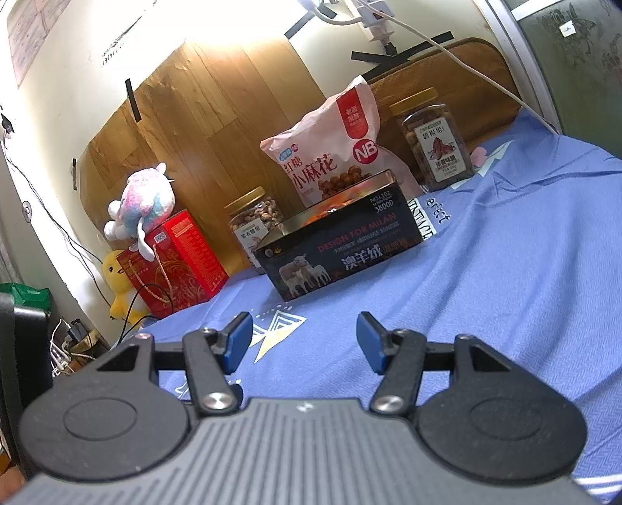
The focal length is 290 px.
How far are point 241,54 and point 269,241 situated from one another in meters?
0.416

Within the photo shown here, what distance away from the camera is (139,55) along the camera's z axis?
512 millimetres

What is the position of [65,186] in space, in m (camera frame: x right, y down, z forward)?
(-0.797, -0.207, 0.709)

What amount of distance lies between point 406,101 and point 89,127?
0.819m

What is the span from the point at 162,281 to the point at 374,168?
500mm

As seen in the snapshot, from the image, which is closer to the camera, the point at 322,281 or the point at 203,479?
the point at 203,479

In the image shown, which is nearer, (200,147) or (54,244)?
(200,147)

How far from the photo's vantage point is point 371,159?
45.9cm

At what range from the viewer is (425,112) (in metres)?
0.395

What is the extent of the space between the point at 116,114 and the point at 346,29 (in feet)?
1.953

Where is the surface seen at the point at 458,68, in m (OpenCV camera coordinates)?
(0.299, -0.346, 0.419)

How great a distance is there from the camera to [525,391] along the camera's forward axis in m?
0.047

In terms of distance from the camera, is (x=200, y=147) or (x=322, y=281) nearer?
(x=322, y=281)

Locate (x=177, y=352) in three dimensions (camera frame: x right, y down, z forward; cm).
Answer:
(-4.1, 3.4, 8.3)

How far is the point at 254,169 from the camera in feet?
1.957

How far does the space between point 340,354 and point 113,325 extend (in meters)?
0.885

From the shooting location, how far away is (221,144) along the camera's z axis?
58.1 cm

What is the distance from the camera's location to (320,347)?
0.260 meters

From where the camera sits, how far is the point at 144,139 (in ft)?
1.978

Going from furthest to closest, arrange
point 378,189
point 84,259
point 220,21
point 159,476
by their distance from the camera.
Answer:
point 84,259, point 220,21, point 378,189, point 159,476

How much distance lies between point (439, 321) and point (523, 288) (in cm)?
7.4

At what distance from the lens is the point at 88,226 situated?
0.751 m

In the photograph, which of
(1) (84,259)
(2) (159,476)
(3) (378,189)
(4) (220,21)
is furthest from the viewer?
(1) (84,259)
